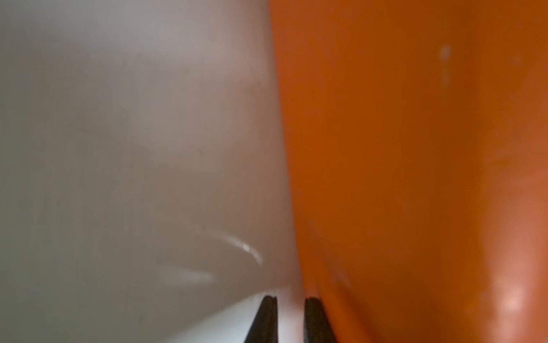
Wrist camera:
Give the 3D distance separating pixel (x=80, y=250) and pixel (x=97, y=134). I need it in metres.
0.035m
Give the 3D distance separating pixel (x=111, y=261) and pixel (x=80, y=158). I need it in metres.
0.032m
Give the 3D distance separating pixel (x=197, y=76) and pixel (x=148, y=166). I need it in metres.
0.032m
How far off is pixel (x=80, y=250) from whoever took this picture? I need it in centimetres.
7.9cm
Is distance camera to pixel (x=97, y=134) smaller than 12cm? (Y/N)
Y
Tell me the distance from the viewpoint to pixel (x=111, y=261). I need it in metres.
0.082m
